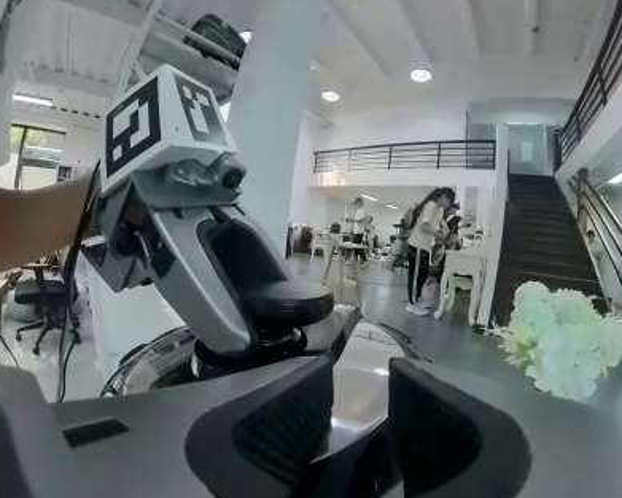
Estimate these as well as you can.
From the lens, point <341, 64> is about 19.8 feet away.
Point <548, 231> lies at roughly 8.4 feet from the camera.
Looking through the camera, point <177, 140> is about 0.4 feet away.
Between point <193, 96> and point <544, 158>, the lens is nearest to point <193, 96>.
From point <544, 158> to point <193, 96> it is 24.0 feet.
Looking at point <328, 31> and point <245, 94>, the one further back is point <328, 31>.
